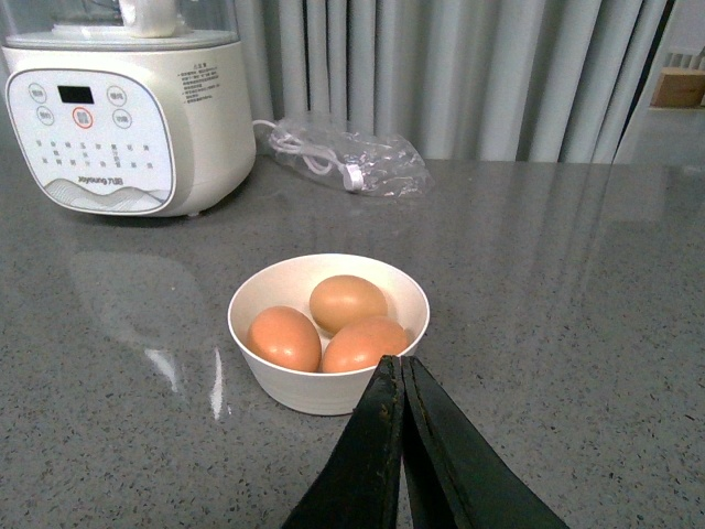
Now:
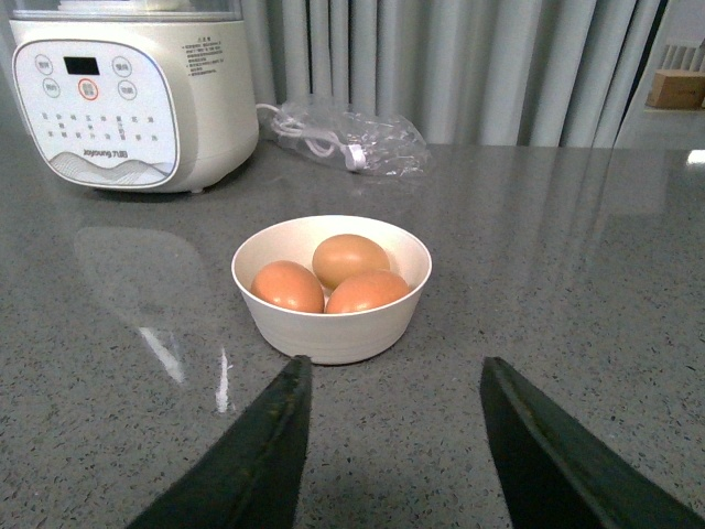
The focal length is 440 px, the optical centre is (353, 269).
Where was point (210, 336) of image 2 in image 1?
[207, 382]
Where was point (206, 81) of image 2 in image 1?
[202, 107]
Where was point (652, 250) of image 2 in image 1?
[651, 281]
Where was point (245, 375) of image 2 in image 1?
[241, 426]
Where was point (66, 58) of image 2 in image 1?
[60, 87]
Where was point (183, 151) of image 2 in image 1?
[179, 178]
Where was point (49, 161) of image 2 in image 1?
[43, 187]
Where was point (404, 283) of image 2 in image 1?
[402, 332]
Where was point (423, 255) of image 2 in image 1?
[421, 300]
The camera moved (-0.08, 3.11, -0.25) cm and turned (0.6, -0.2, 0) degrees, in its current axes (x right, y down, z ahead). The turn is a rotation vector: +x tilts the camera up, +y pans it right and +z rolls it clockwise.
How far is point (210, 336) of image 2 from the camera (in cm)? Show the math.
In image 1: (207, 382)
Lens distortion: small
Without the rotation = (207, 382) rotated by (-0.6, 0.2, 0) degrees = (208, 387)
Shift in y = 387 - 336 = 51 px
Pixels from centre = 387 - 269 = 118 px
Depth = (focal length * move down - pixels from centre * move ahead) / shift = (440 * 3.11 - 118 * (-0.25)) / 51 = (1368.4 - (-29.5)) / 51 = 1397.9 / 51 = 27.4 cm
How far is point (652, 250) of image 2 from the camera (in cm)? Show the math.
In image 1: (651, 281)
Lens distortion: small
Without the rotation = (651, 281) rotated by (-0.6, 0.2, 0) degrees = (653, 286)
Shift in y = 286 - 250 = 36 px
Pixels from centre = 286 - 269 = 17 px
Depth = (focal length * move down - pixels from centre * move ahead) / shift = (440 * 3.11 - 17 * (-0.25)) / 36 = (1368.4 - (-4.25)) / 36 = 1372.65 / 36 = 38.1 cm
